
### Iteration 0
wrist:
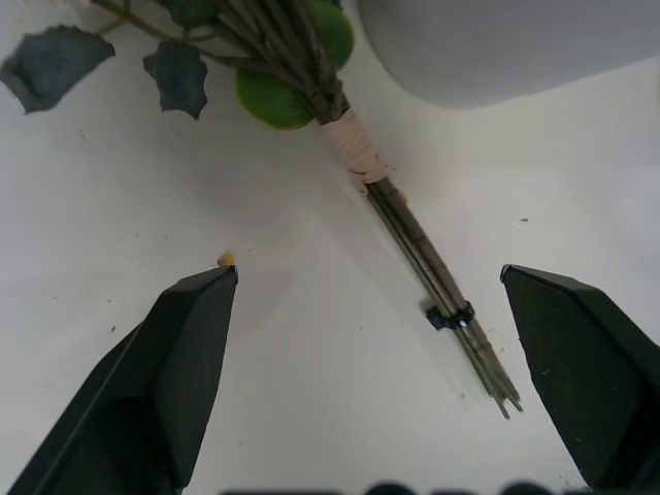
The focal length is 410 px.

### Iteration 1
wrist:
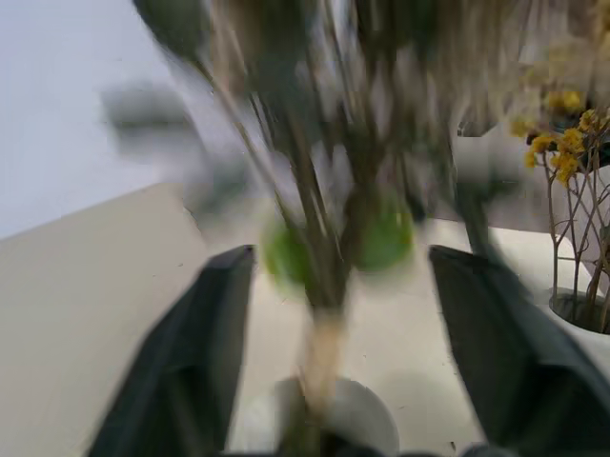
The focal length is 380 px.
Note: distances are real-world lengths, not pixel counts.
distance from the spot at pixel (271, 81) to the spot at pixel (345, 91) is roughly 1.9 centimetres
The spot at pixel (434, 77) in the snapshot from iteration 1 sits 9.3 centimetres from the camera.
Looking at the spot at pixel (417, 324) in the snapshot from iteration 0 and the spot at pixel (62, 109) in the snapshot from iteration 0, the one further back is the spot at pixel (417, 324) in the snapshot from iteration 0.
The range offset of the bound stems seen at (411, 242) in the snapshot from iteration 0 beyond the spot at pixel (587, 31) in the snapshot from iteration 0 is 7.0 centimetres.
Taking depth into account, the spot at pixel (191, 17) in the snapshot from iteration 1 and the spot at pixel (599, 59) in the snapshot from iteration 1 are 10.6 centimetres apart.
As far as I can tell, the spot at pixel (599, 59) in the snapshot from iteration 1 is 10.0 centimetres from the camera.
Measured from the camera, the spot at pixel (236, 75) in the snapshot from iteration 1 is 9.1 centimetres away.
